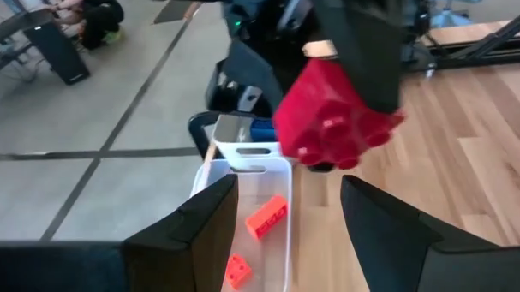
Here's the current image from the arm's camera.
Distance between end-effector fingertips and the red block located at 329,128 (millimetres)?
33mm
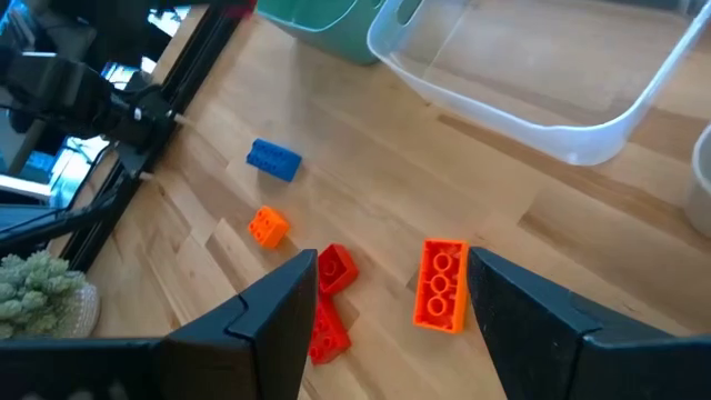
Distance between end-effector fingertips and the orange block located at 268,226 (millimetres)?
289mm
